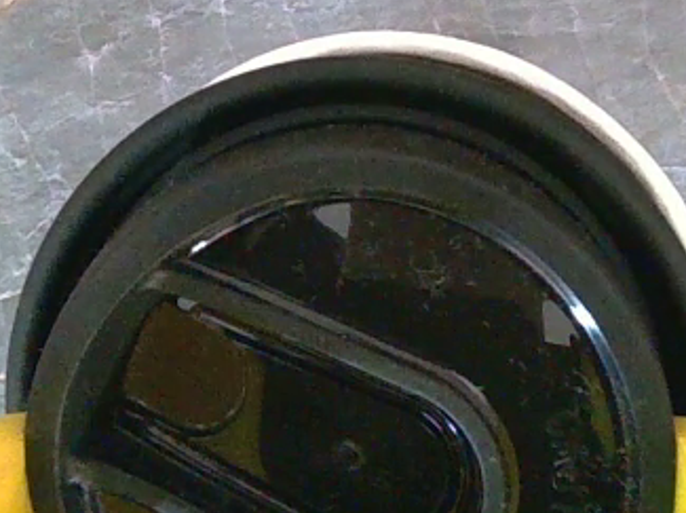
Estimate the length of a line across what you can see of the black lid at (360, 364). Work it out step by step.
True size ≈ 7.7 cm
Opposite edges: (11, 364), (665, 364)
Size in the image = 665 - 11 = 654 px
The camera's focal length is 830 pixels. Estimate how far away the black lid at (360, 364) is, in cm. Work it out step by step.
Depth = focal length * true size / size in the image = 830 * 7.7 / 654 = 9.8 cm
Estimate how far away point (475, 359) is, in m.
0.087
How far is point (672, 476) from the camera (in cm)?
8.3
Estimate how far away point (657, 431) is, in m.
0.085
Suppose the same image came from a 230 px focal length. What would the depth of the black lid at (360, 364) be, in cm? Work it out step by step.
Depth = focal length * true size / size in the image = 230 * 7.7 / 654 = 2.7 cm
